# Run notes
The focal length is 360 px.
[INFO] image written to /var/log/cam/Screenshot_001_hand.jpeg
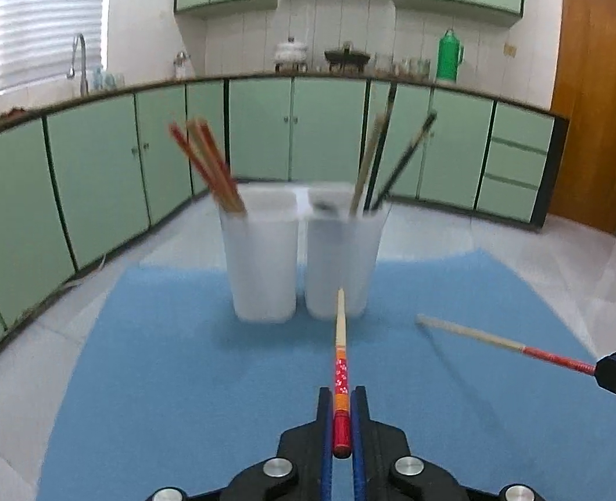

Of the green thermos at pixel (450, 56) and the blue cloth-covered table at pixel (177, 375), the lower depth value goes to the blue cloth-covered table.
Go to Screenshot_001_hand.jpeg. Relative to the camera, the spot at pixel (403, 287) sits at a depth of 16.5 in.
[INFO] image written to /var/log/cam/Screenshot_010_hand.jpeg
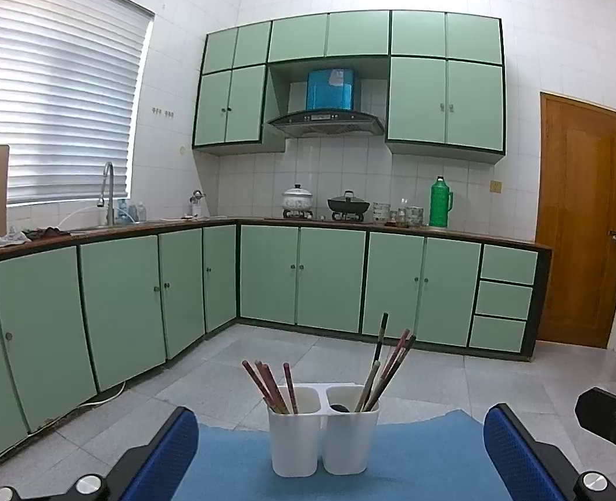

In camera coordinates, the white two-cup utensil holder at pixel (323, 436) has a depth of 16.8 in.
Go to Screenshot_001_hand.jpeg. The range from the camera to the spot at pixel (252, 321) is 14.0 in.
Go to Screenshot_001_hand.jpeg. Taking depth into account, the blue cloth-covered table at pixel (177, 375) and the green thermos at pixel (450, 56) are 79.4 in apart.
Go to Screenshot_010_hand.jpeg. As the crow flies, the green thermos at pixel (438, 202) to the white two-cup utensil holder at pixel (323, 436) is 74.1 in.
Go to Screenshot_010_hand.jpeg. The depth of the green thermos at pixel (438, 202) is 81.0 in.
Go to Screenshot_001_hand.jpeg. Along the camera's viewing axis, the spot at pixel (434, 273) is 17.8 in out.
